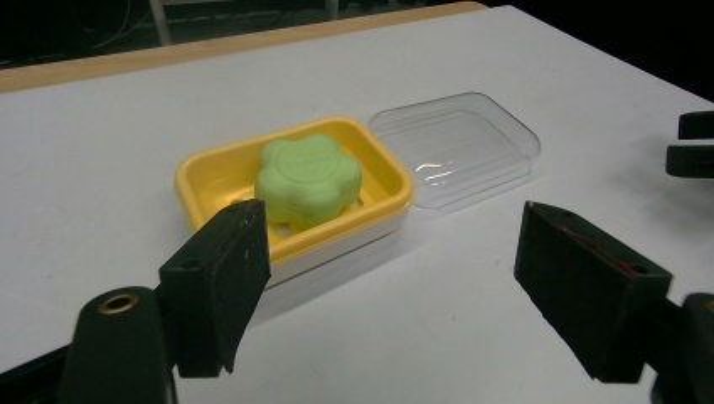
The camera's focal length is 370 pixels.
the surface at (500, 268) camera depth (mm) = 340
